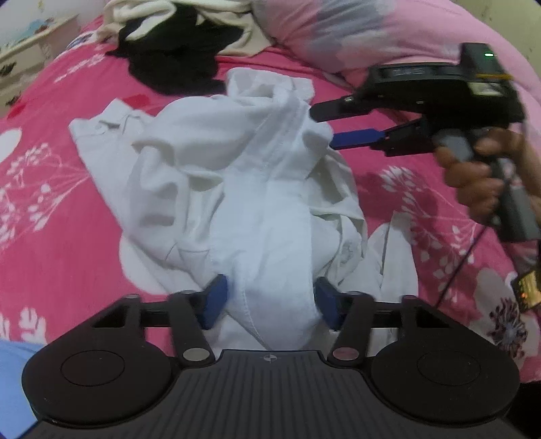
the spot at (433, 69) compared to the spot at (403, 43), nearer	The spot at (433, 69)
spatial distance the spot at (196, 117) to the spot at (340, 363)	7 inches
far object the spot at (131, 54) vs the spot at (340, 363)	The spot at (131, 54)
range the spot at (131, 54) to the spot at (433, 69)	22 inches
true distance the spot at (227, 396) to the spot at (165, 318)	2 inches
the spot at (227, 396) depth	2 inches
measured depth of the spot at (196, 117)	7 inches
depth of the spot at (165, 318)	3 inches
